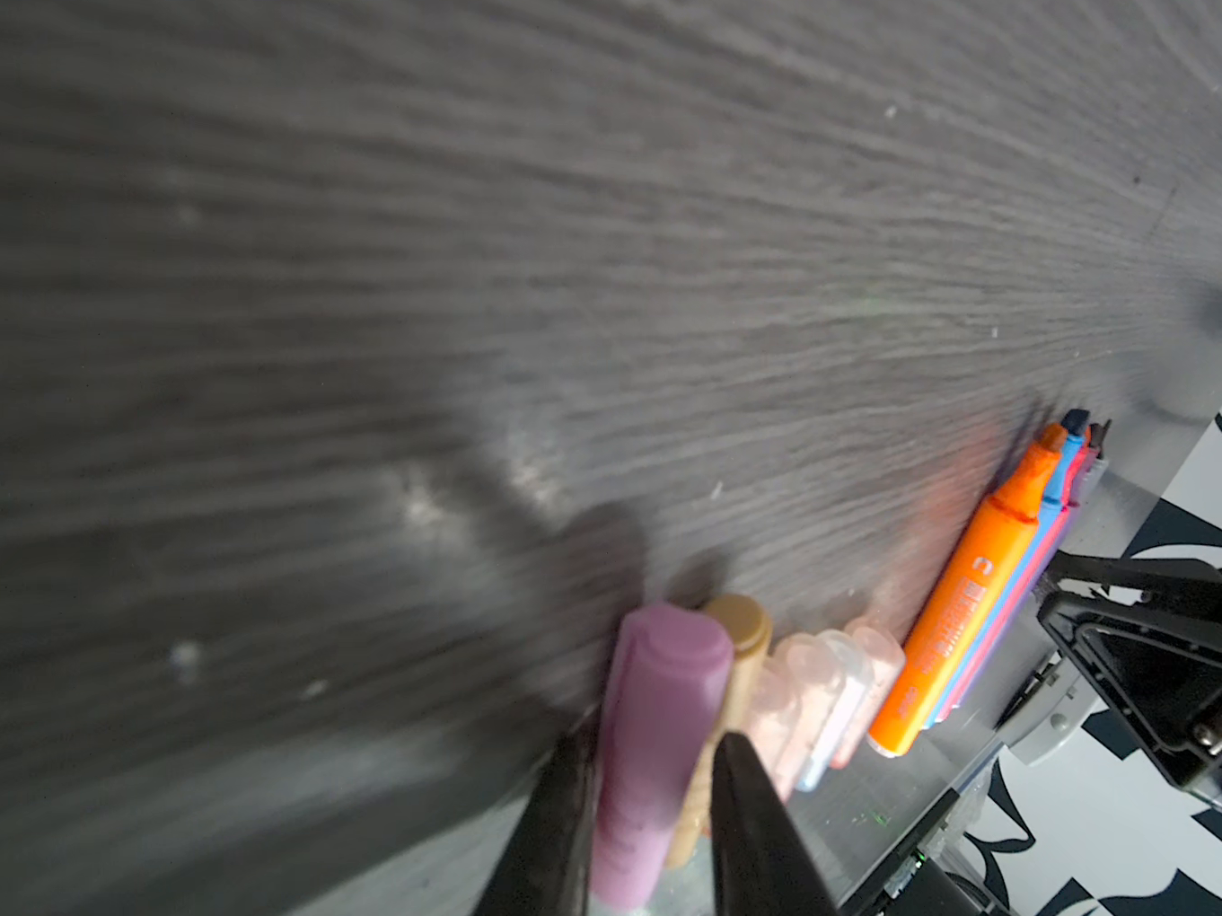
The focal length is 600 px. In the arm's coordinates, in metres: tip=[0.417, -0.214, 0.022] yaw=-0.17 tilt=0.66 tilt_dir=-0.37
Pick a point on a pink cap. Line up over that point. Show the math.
Pink cap: pixel (666, 691)
Spot straight below the gripper: (642, 777)
Error right in the picture ≈ 0.001 m
Error up in the picture ≈ 0.024 m
Picture right, in the arm's axes = (cos(yaw), sin(yaw)) = (cos(-0.17), sin(-0.17)) = (0.986, -0.169)
Picture up, in the arm's axes = (-sin(yaw), cos(yaw)) = (0.169, 0.986)
Move = error right × picture right + error up × picture up = 0.001 × (0.986, -0.169) + 0.024 × (0.169, 0.986) = (0.005, 0.023) m
Target = tip + move = (0.417, -0.214) + (0.005, 0.023) = (0.422, -0.191) m
Distance to move = √(0.005² + 0.023²) = 0.024 m
Lined up already (within 0.02 m)? 0.024 ≥ 0.02, so no
